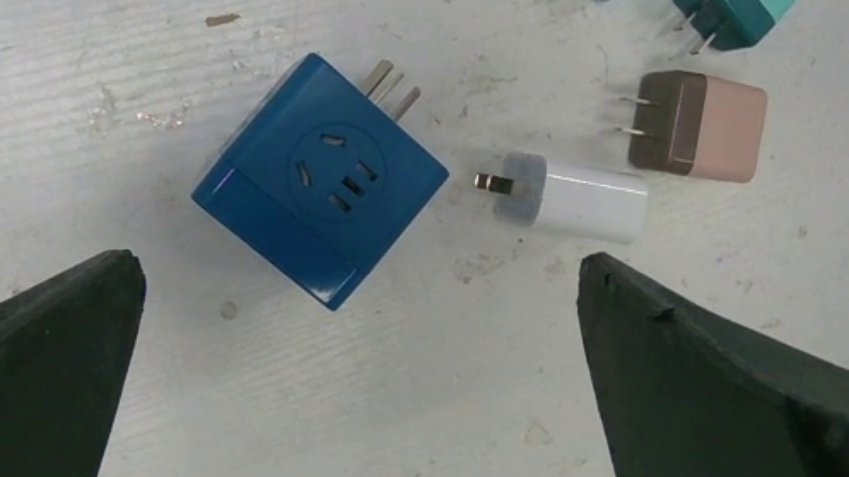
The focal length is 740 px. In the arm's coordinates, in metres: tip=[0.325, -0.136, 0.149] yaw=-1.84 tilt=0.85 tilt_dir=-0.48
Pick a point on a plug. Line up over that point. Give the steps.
Plug: pixel (323, 180)
Where the gripper would land: (305, 222)
Gap right in the image ~ 0.006 m
Gap up in the image ~ 0.013 m
Image right, in the arm's axes = (cos(yaw), sin(yaw)) = (cos(-1.84), sin(-1.84)) = (-0.266, -0.964)
Image up, in the arm's axes = (-sin(yaw), cos(yaw)) = (0.964, -0.266)
Move = gap right * image right + gap up * image up = 0.006 * (-0.266, -0.964) + 0.013 * (0.964, -0.266) = (0.011, -0.009) m
Target = tip + move = (0.325, -0.136) + (0.011, -0.009) = (0.336, -0.145) m
Length of the move = sqrt(0.011**2 + (-0.009)**2) = 0.014 m
Lined up to begin with (within 0.02 m)? 0.014 < 0.02, so yes
